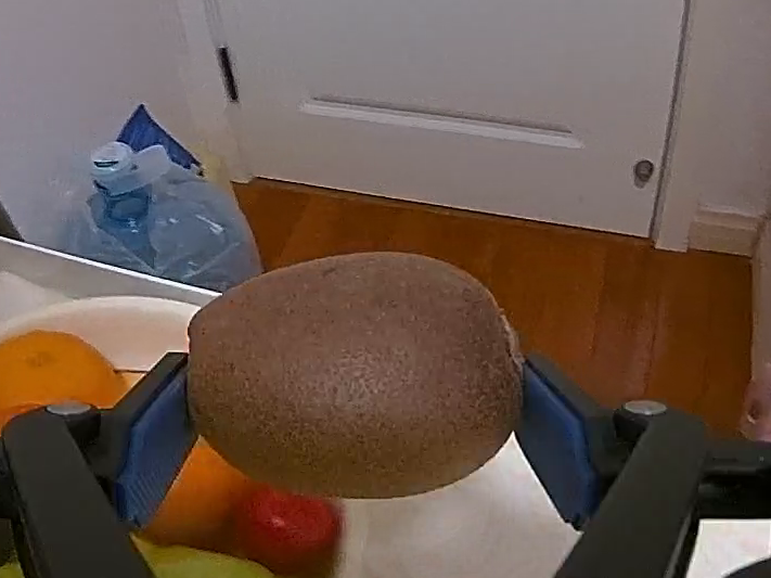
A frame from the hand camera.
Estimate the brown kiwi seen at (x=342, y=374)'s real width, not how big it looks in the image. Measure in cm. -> 5.3
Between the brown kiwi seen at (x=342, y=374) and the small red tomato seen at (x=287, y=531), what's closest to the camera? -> brown kiwi
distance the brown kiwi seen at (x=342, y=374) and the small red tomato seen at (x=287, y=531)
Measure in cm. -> 13.6
